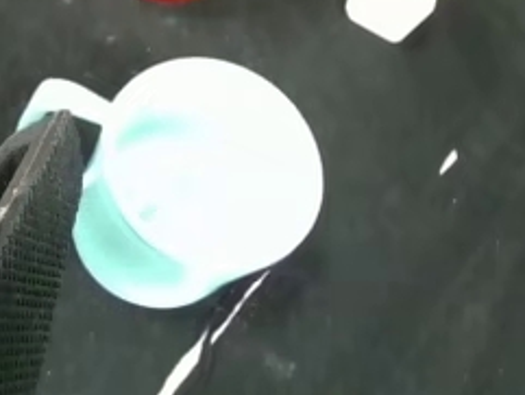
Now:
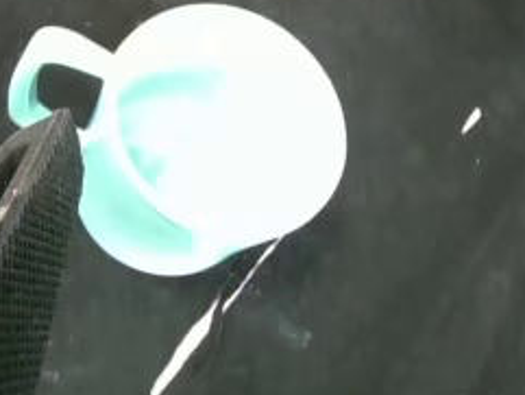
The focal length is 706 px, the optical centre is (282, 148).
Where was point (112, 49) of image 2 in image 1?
[110, 98]
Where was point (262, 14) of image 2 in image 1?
[247, 65]
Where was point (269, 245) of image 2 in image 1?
[254, 280]
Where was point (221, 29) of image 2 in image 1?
[209, 80]
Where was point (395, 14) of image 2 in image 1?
[374, 63]
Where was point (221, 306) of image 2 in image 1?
[209, 338]
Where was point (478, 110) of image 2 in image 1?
[454, 152]
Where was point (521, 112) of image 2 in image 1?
[495, 154]
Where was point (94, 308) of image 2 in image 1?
[90, 340]
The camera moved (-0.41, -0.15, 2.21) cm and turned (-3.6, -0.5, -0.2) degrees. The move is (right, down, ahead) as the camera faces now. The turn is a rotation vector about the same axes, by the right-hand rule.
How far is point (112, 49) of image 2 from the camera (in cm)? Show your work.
In image 1: (110, 98)
Lens distortion: small
With the camera's turn undone = (110, 98) rotated by (3.6, 0.5, 0.2) degrees = (116, 53)
Disparity in x = 116 - 112 = 4 px, too small to triangulate
Depth by eye ≈ 31.3 cm
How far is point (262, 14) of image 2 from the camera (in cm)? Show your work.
In image 1: (247, 65)
Lens distortion: small
With the camera's turn undone = (247, 65) rotated by (3.6, 0.5, 0.2) degrees = (253, 20)
Disparity in x = 253 - 262 = -9 px, too small to triangulate
Depth by eye ≈ 35.6 cm
